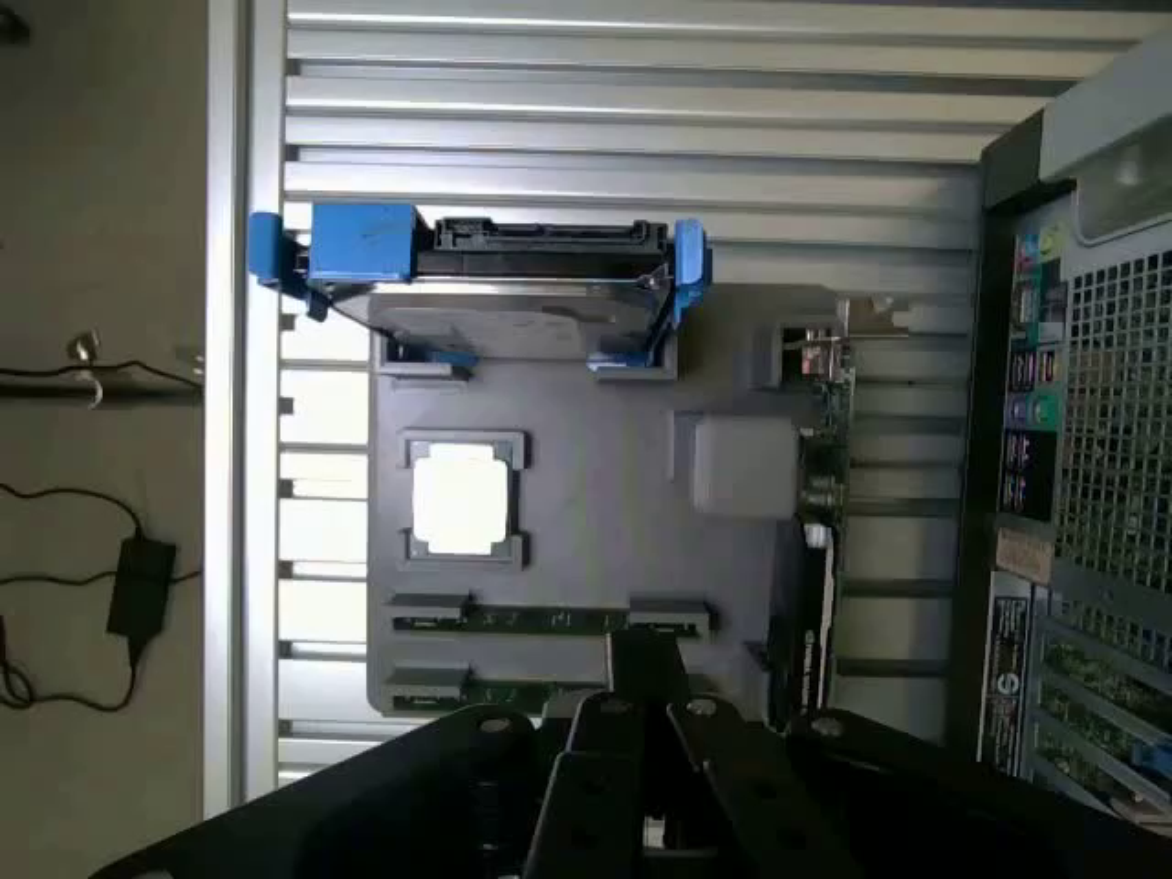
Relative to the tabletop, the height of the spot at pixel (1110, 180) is 7.7 cm.
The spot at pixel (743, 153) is 0.0 cm above the tabletop.
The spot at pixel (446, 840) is 25.2 cm above the tabletop.
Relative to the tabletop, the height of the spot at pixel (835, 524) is 8.0 cm.
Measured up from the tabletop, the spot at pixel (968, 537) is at 1.9 cm.
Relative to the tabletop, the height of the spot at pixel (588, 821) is 27.0 cm.
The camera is 34.5 cm above the tabletop.
